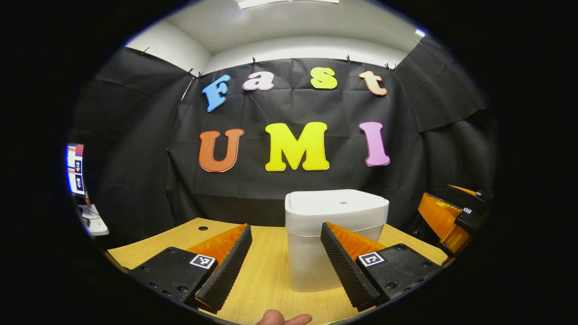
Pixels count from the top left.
Is point 384,147 more in the foreground than point 266,238? Answer: no
I need to know if point 363,104 is closer than 100 centimetres to the camera. Answer: yes
What depth would a depth sensor at the camera report for point 326,135? A rough figure will do. Answer: 72 centimetres or so.
Work out how far point 351,153 is from the camera's viewpoint. A rough figure will do. Answer: Point 351,153 sits about 69 centimetres away.
the depth at point 252,149? A rough figure will do. Answer: Maybe 74 centimetres.
Estimate, in the real 3D scene, the distance from point 351,153 to point 363,104. A rough figure will do. Answer: It comes to 37 centimetres.
